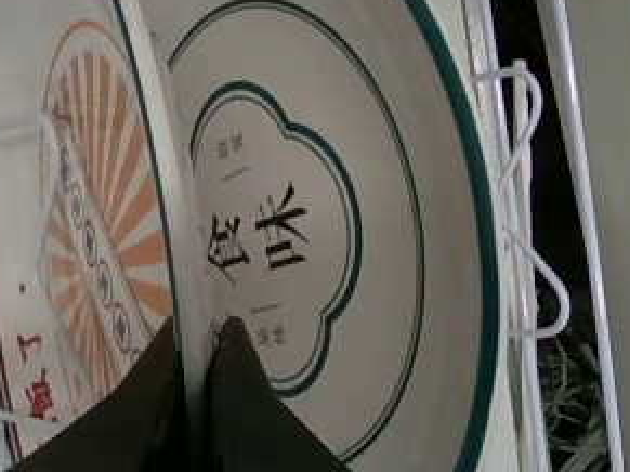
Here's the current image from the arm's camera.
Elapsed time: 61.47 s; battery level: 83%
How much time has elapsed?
The elapsed time is 61.47 s.

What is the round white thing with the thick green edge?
It is a plate.

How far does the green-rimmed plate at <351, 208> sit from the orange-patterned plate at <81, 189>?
~62 millimeters

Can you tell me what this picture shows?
It shows patterned plates standing on edge in a white wire rack, with black gripper fingers reaching in from the bottom.

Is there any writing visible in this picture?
Yes, there are Chinese characters.

